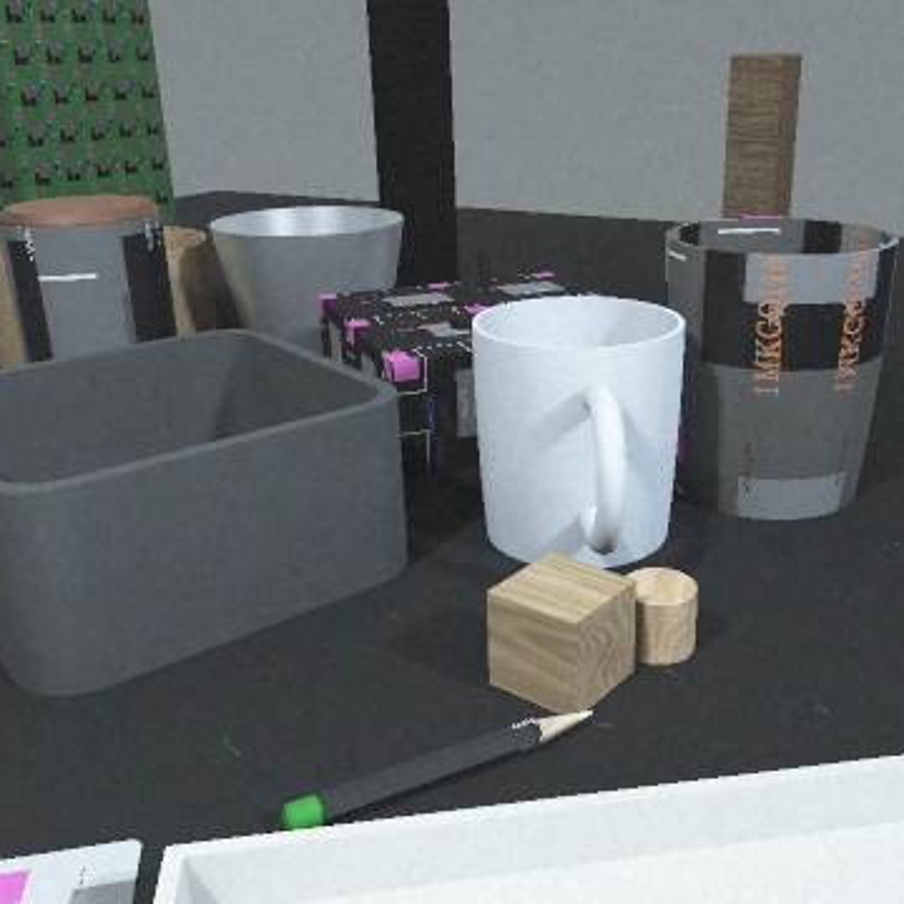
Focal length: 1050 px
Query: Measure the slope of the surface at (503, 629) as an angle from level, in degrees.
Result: 90
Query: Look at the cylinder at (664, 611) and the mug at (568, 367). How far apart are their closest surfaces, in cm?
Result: 1.2
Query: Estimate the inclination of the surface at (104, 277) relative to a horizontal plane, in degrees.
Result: 90
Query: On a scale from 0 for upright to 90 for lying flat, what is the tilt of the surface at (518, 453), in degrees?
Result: 2
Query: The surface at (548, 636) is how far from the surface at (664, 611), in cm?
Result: 4.2
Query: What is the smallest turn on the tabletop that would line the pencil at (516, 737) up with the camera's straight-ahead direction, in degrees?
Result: 66
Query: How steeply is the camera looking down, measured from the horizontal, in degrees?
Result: 21
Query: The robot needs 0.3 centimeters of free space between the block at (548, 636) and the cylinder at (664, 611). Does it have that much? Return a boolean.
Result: True
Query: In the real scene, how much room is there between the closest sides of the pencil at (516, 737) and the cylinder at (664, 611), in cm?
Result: 3.5
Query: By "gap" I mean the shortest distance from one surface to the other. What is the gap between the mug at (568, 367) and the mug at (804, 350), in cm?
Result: 1.0
